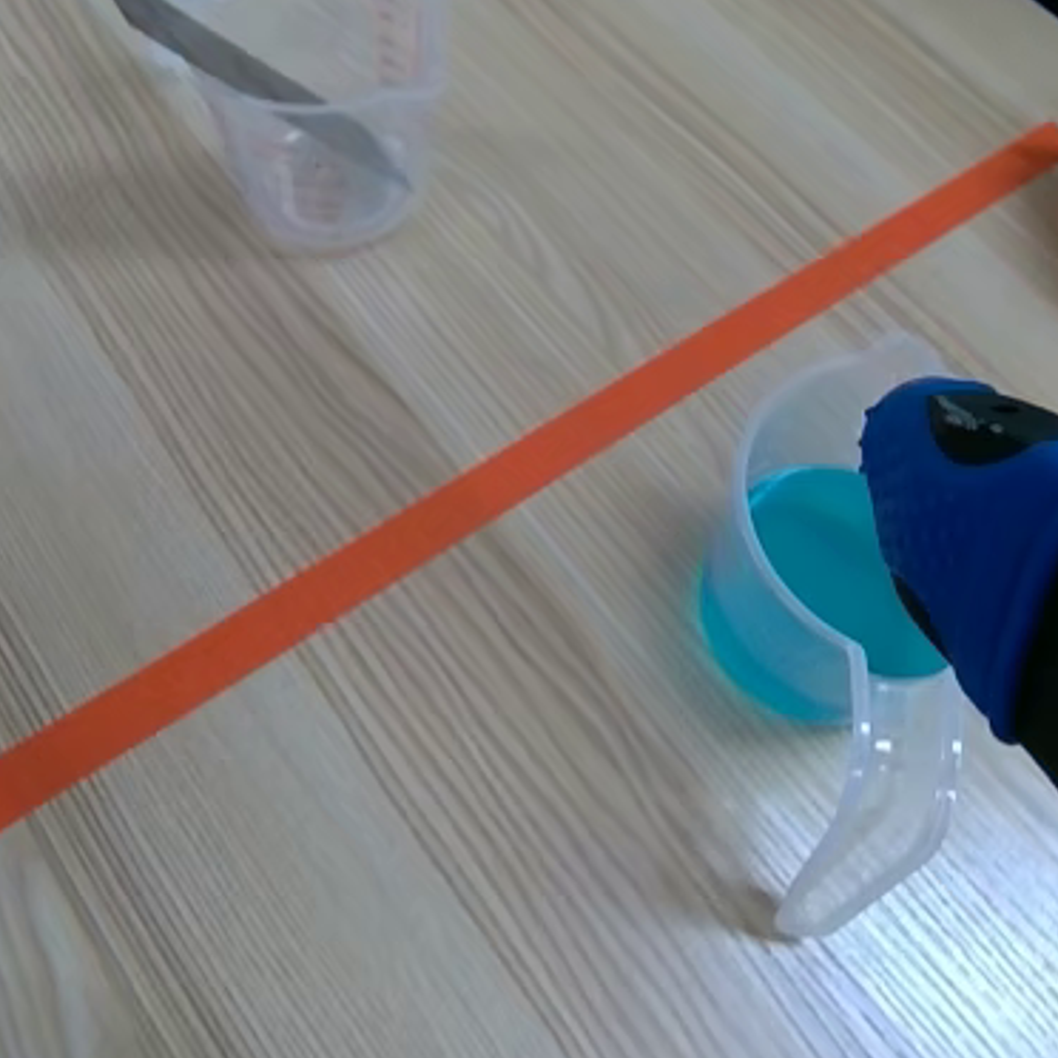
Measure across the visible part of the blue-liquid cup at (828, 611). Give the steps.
Real size ≈ 14.8 cm
Opposite edges: (814, 367), (847, 920)
Size in pixels = √((847 − 814)² + (920 − 367)²) = 554 px
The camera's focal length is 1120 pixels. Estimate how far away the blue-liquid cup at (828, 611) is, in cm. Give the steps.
Distance from the camera = focal length × real size / size in pixels = 1120 × 14.8 / 554 = 29.9 cm
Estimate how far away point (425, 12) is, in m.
0.395
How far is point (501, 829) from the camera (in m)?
0.326
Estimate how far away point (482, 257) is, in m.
0.440
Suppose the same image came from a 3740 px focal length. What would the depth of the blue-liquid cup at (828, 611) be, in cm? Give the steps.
Distance from the camera = focal length × real size / size in pixels = 3740 × 14.8 / 554 = 99.9 cm
